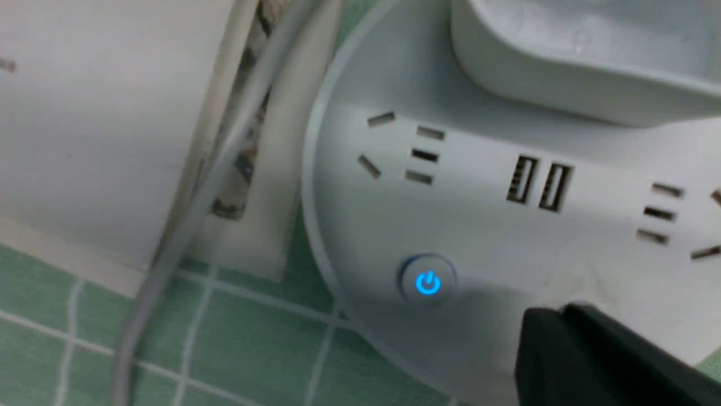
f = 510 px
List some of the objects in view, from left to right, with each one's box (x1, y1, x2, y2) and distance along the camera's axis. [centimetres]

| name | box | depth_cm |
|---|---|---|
| gray cable | [112, 0, 319, 406] | 15.0 |
| white power strip | [302, 0, 721, 405] | 14.4 |

